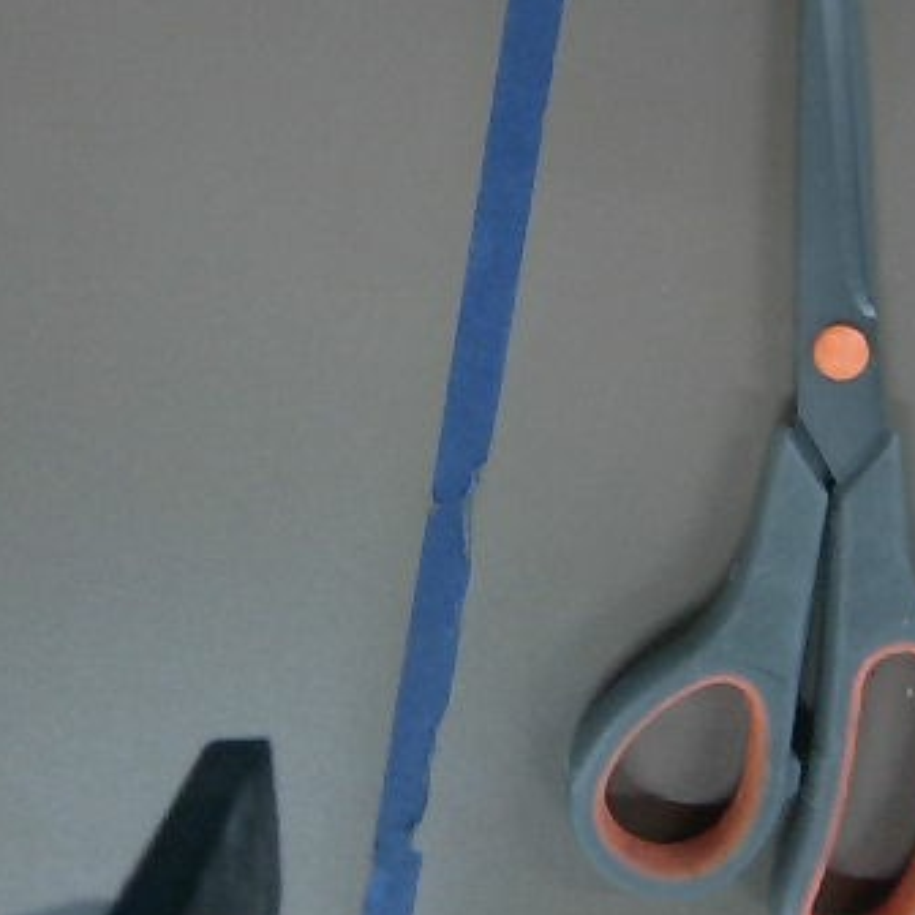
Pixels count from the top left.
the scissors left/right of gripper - Right
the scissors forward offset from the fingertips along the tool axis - 7.8 cm
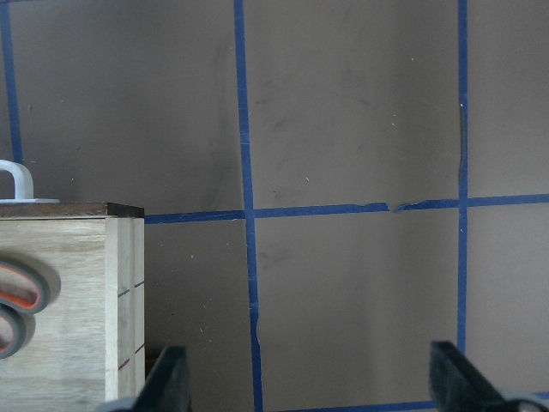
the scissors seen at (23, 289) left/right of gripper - Left
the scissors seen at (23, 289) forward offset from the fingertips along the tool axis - 16.2 cm
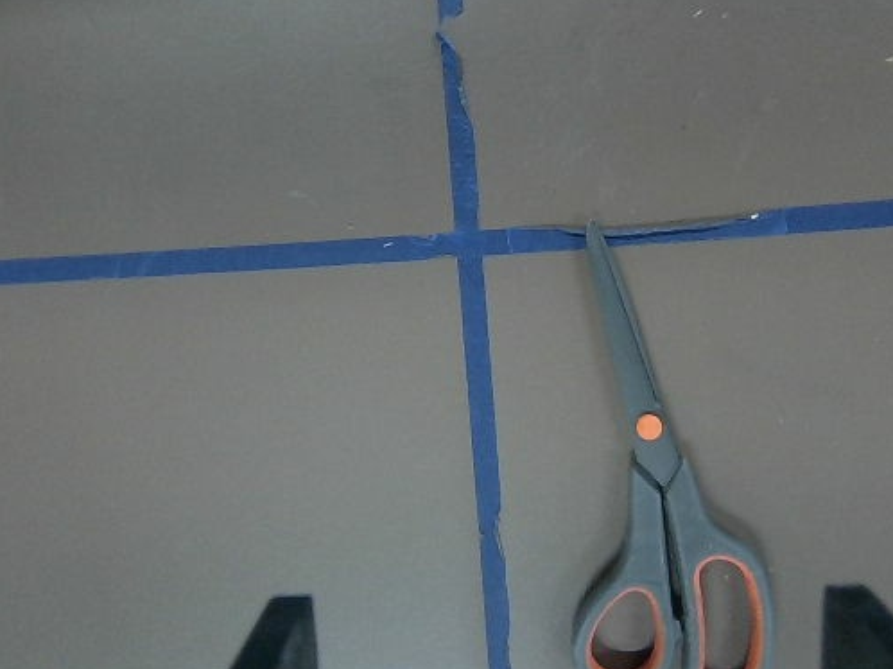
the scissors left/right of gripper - Right
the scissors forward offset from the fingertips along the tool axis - 15.7 cm
